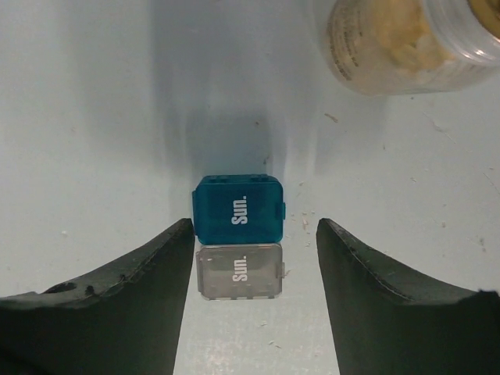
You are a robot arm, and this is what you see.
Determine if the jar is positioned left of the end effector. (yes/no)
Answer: no
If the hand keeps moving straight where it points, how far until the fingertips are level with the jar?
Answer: 7 mm
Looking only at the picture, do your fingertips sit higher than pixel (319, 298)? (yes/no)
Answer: yes
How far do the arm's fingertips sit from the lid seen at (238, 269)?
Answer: 22 mm
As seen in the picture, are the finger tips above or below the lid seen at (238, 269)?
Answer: above
